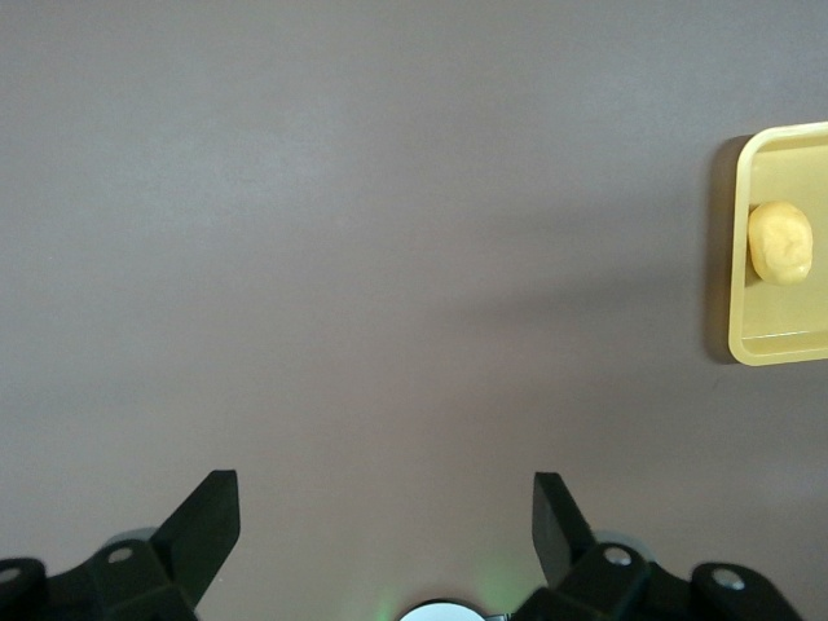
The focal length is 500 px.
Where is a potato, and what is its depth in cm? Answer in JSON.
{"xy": [780, 243], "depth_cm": 52.3}
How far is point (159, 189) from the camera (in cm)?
54.0
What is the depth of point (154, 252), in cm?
55.6
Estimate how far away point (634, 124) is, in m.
0.53
